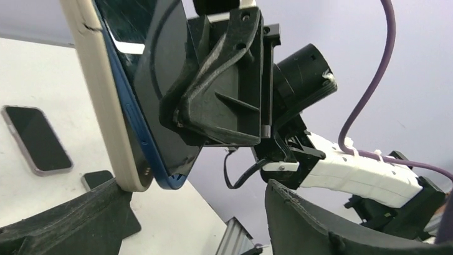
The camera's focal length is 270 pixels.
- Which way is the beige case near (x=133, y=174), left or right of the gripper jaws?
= left
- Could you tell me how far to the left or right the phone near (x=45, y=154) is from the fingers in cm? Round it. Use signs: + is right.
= -28
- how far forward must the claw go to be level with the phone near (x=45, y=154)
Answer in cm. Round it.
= 21
